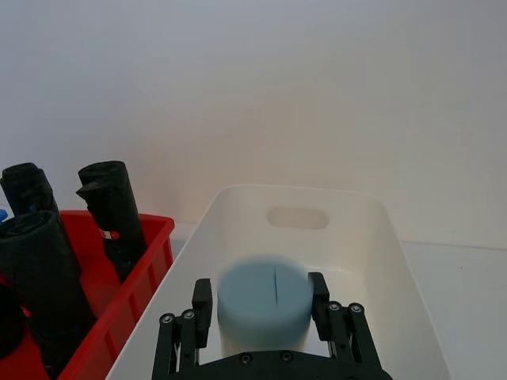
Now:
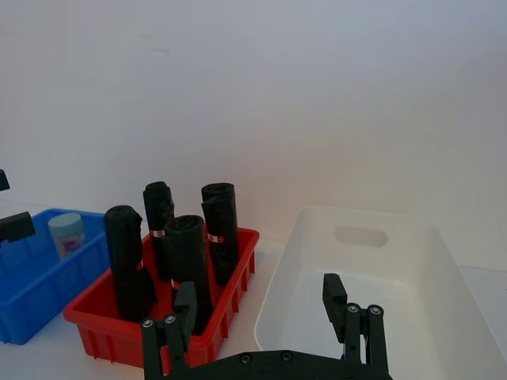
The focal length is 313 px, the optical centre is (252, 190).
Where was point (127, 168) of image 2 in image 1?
[16, 145]
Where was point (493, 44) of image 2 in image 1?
out of view
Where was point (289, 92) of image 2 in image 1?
[201, 38]
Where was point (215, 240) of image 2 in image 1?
[108, 236]
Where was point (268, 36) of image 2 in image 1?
out of view
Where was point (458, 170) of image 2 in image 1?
[408, 133]
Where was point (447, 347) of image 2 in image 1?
[390, 359]
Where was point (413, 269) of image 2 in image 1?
[357, 254]
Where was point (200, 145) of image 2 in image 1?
[101, 112]
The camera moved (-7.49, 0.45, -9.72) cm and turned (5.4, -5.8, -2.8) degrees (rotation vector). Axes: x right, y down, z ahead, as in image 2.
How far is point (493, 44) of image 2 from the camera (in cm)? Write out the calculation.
In image 1: out of view, so can't triangulate
Depth by eye ≈ 40.5 cm
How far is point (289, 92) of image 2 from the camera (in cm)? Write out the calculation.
In image 1: (201, 38)
Lens distortion: small
Corrected for the turn = (201, 38) rotated by (-5.4, 5.8, 2.8) degrees = (241, 73)
Shift in x = 241 - 289 = -48 px
Pixels from centre = 241 - 252 = -11 px
Depth = (focal length · move right - pixels from centre · move ahead) / shift = (313 · (-7.49) - (-11) · (-9.72)) / (-48) = (-2344.37 - 106.92) / (-48) = -2451.29 / (-48) = 51.1 cm
